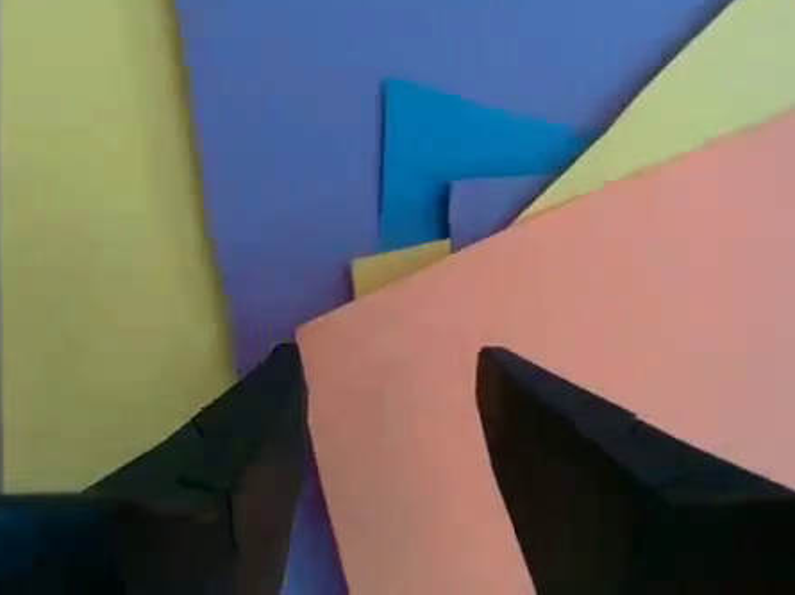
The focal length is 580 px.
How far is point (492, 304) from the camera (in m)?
0.160
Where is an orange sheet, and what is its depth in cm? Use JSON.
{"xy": [665, 288], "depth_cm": 19.7}
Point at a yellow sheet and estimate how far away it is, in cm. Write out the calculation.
Location: (115, 329)
Endpoints: (2, 221), (200, 219)
Span in the image = √((200 − 2)² + (221 − 219)²) = 198 px
Physical span ≈ 3.7 cm
Depth = focal length × physical span ÷ span in the image = 580 × 3.7 ÷ 198 = 10.8 cm
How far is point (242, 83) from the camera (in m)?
0.131
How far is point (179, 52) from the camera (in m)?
0.125
